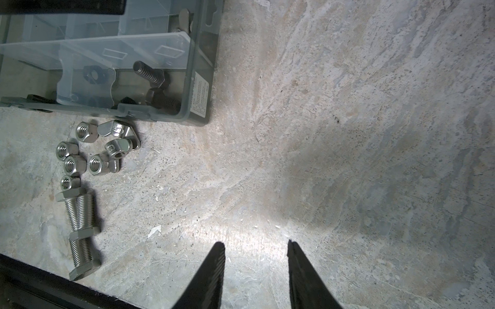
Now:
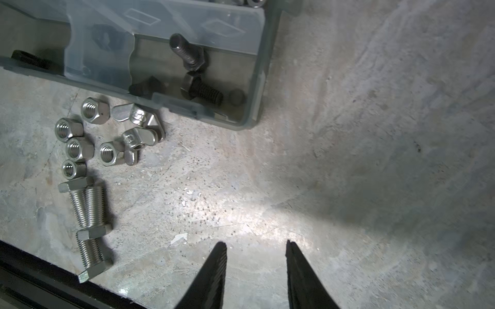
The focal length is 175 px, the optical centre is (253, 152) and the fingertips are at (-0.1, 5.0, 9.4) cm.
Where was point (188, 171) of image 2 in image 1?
[159, 170]
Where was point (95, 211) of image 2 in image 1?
[85, 215]
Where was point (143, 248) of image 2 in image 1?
[126, 246]
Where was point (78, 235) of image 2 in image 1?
[71, 237]
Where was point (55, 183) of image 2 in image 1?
[56, 198]
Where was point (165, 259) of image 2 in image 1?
[143, 252]
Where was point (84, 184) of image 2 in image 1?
[77, 193]
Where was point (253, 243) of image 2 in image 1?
[215, 225]
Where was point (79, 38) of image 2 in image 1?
[68, 74]
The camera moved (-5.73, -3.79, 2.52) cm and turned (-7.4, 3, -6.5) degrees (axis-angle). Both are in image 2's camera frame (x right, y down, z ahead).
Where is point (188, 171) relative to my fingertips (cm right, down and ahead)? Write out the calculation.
Match in image 1: (159, 170)
Lens distortion: small
With the camera's turn undone = (159, 170) rotated by (7.4, -3, 6.5) degrees = (147, 136)
Parallax in x = 147 − 188 = -41 px
Pixels from centre = 147 − 253 = -106 px
Depth = (focal length × move right − pixels from centre × move ahead) / parallax = (175 × (-5.73) − (-106) × 2.52) / (-41) = (-1002.75 − (-267.12)) / (-41) = -735.63 / (-41) = 17.9 cm
Right of the camera ≈ -6.8 cm
Down from the camera ≈ 1.9 cm
From the fingertips = (right, down, depth) − fingertips = (-6.8, 1.9, 17.9) − (-0.1, 5.0, 9.4) = (-6.7, -3.1, 8.5) cm
Between the fingers? no
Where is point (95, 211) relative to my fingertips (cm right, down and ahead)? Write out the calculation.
Match in image 1: (85, 215)
Lens distortion: small
With the camera's turn undone = (85, 215) rotated by (7.4, -3, 6.5) degrees = (67, 173)
Parallax in y = 173 − 211 = -38 px
Pixels from centre = 173 − 152 = 21 px
Depth = (focal length × move down − pixels from centre × move ahead) / parallax = (175 × (-3.79) − 21 × 2.52) / (-38) = (-663.25 − 52.92) / (-38) = -716.17 / (-38) = 18.8 cm
Right of the camera ≈ -17.1 cm
Down from the camera ≈ 6.0 cm
From the fingertips = (right, down, depth) − fingertips = (-17.1, 6.0, 18.8) − (-0.1, 5.0, 9.4) = (-17.0, 1.0, 9.4) cm
Between the fingers? no
